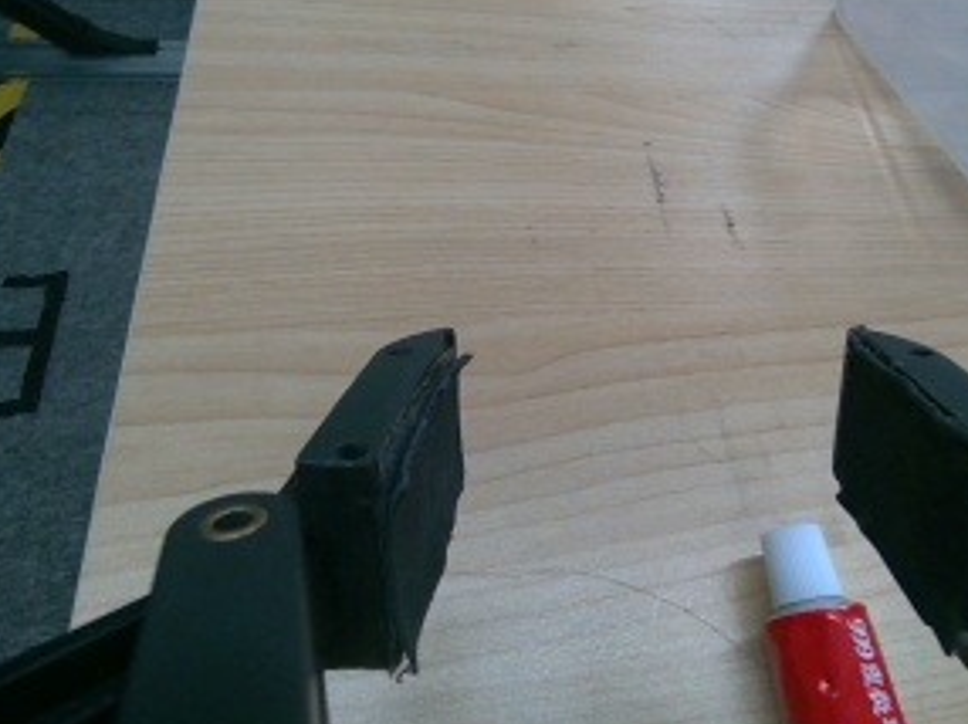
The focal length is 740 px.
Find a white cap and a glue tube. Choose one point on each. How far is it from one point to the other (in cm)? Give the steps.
White cap: at (803, 576), depth ≈ 15.5 cm
Glue tube: at (827, 664), depth ≈ 14.3 cm
Difference in the image plane ≈ 1.3 cm
Depth difference = 15.5 - 14.3 = 1.2 cm
Distance = sqrt(difference in the image plane^2 + depth difference^2) = sqrt(1.3^2 + 1.2^2) = 1.8 cm
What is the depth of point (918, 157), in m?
0.268
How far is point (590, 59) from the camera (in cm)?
27.4
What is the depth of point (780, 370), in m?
0.205
